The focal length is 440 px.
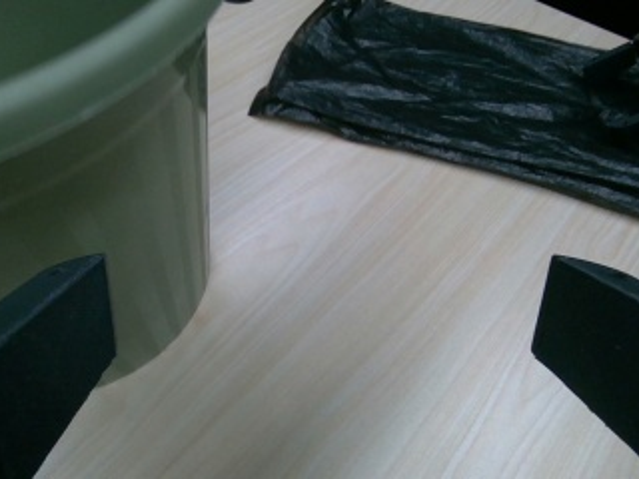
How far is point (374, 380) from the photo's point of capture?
0.846 feet

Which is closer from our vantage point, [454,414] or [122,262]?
[122,262]

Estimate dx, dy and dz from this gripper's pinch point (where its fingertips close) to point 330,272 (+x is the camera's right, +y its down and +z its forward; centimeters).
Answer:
(0.6, 1.5, 18.1)

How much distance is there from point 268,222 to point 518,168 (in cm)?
20.9

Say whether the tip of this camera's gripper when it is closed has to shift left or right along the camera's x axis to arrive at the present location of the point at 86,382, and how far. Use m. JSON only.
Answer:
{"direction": "left", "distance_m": 0.042}

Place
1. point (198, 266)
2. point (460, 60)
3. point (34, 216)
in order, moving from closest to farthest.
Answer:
point (34, 216), point (198, 266), point (460, 60)

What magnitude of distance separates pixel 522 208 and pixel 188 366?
27.0 centimetres

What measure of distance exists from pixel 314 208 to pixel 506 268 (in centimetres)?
14.1

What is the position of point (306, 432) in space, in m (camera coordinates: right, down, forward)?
(-0.007, 0.106, 0.238)

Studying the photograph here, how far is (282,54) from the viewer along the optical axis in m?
0.41

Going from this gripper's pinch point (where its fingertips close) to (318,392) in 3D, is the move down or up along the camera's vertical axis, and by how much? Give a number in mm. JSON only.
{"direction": "down", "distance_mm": 80}

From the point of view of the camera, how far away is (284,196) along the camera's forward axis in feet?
1.07

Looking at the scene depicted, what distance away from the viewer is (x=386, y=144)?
0.37 metres

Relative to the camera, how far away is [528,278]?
31.0cm

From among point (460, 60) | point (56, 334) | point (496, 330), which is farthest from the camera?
point (460, 60)

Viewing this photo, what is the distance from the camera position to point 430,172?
357mm

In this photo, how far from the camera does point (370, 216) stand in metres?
0.33

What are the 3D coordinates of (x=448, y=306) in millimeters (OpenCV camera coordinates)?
(84, 44, 291)

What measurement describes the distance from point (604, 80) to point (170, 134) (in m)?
0.45

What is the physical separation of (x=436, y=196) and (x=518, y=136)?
4.08 inches

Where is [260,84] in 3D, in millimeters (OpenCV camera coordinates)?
(-55, -144, 399)

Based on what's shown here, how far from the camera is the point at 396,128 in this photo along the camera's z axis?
1.217ft

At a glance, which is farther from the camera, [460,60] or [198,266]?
[460,60]

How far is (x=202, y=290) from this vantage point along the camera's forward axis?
0.882ft

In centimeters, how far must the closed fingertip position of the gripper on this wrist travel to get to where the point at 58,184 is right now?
8.2

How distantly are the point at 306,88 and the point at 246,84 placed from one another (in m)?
0.06

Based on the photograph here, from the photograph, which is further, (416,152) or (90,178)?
(416,152)
